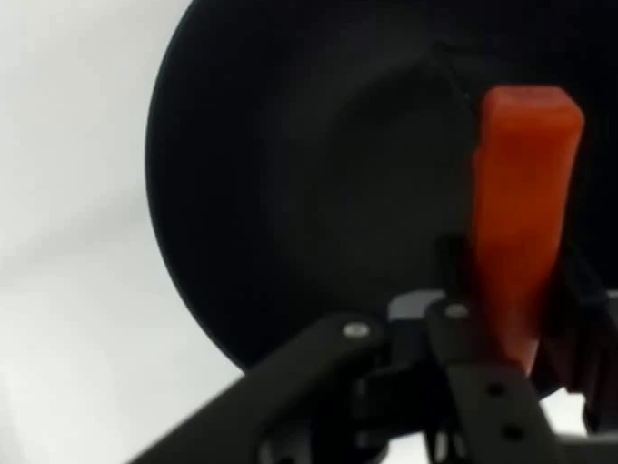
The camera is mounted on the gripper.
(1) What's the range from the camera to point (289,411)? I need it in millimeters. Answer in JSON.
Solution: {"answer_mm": 100}
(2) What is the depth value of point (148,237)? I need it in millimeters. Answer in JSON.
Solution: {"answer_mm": 340}
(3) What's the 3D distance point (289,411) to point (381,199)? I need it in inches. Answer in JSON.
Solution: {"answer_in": 7.9}
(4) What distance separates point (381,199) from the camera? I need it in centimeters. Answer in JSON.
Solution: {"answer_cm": 29.2}
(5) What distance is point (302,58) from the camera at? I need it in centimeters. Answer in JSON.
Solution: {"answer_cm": 28.2}
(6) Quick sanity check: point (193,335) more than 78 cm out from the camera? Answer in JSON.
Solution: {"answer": false}
